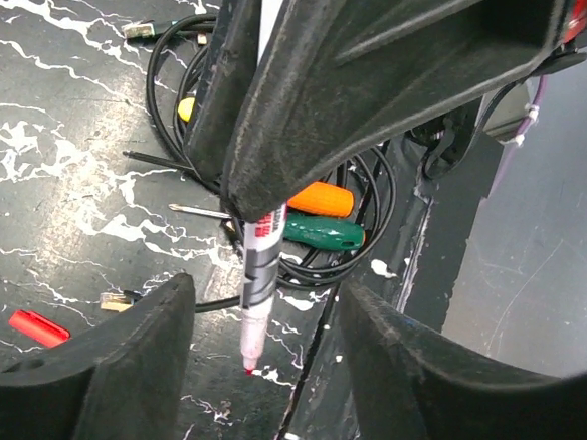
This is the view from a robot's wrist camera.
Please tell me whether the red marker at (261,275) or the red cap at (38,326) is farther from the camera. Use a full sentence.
Between the red marker at (261,275) and the red cap at (38,326), the one lying at greater depth is the red cap.
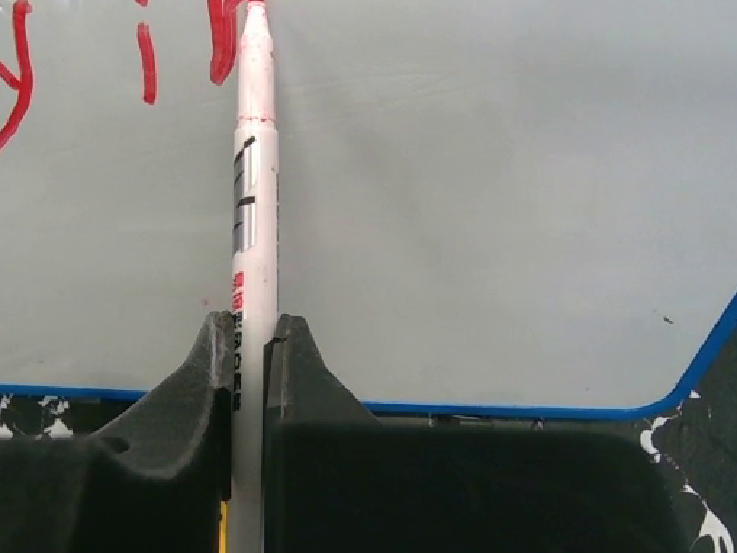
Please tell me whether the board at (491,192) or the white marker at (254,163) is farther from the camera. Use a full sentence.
Between the board at (491,192) and the white marker at (254,163), the one lying at greater depth is the board.
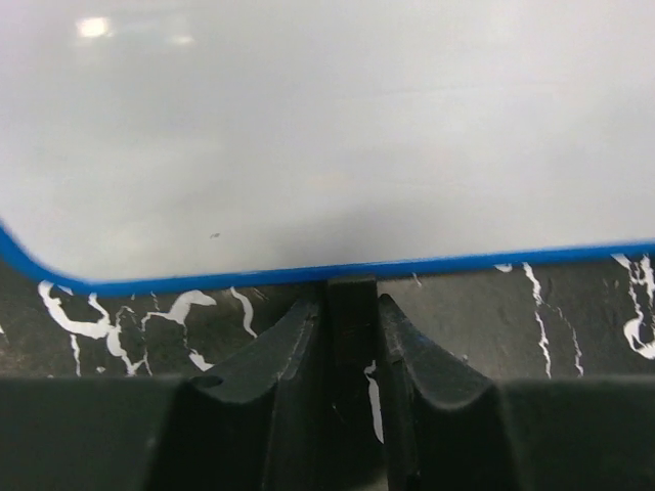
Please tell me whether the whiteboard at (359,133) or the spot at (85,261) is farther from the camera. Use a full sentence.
Between the whiteboard at (359,133) and the spot at (85,261), the one lying at greater depth is the spot at (85,261).
